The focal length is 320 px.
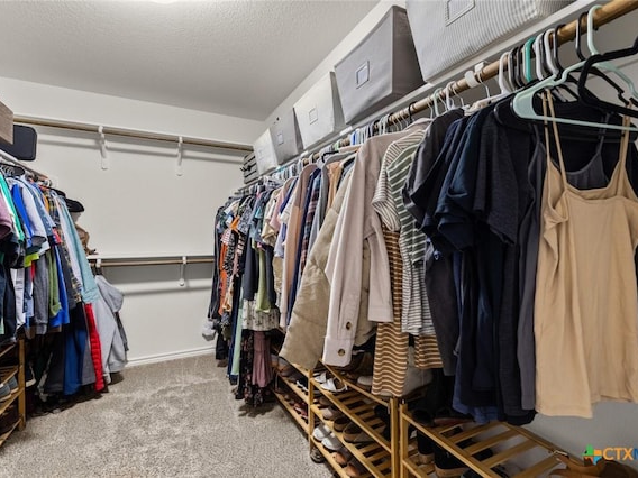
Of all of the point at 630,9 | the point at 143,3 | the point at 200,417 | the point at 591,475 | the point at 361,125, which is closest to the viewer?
the point at 630,9

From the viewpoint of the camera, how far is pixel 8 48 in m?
2.12

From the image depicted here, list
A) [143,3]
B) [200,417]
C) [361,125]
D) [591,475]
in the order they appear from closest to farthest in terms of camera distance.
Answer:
1. [591,475]
2. [361,125]
3. [143,3]
4. [200,417]

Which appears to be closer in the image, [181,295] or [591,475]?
[591,475]

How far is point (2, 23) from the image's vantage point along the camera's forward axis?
1.86m

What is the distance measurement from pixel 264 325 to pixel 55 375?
1.59m

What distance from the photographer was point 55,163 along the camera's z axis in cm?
268

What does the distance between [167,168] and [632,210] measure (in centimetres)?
327

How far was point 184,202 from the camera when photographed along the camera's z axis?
318cm

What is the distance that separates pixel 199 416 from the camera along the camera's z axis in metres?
2.05

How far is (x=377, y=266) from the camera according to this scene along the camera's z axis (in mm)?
905

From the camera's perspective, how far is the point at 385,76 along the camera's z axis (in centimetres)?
119

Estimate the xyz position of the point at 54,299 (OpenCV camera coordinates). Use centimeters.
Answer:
(-148, 34, 181)

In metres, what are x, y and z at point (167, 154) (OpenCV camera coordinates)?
(-1.45, -0.81, 3.09)

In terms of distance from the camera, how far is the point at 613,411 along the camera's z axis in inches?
33.2

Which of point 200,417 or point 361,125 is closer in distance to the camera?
point 361,125

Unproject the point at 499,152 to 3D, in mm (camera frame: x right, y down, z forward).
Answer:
(345, -167, 617)

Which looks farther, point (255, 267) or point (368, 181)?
point (255, 267)

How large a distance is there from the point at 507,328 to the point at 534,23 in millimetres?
682

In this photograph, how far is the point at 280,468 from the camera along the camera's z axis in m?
1.59

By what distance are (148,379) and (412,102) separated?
2813mm

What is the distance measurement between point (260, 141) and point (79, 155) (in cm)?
158

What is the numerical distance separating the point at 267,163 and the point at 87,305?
5.54 feet
